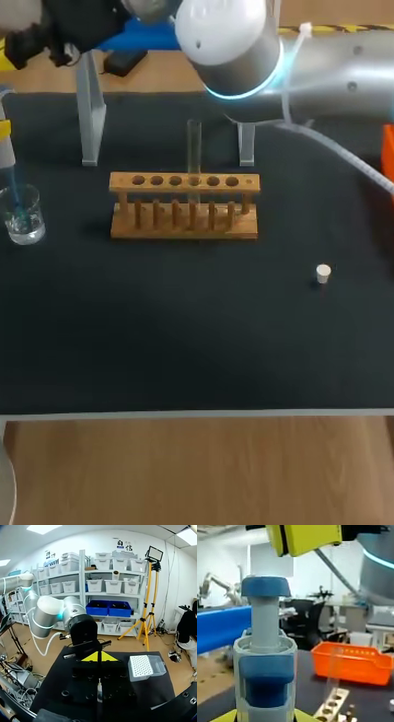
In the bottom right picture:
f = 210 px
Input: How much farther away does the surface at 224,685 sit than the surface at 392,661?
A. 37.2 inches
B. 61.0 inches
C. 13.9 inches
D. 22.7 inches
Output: B
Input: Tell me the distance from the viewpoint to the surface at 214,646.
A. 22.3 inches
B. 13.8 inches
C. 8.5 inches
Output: B
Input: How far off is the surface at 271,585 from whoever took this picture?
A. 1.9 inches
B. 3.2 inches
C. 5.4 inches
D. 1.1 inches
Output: B
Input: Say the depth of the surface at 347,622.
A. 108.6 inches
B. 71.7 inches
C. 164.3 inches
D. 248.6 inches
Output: C
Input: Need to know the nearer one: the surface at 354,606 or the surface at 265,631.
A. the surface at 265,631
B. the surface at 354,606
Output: A
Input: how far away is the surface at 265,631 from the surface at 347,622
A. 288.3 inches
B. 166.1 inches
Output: B
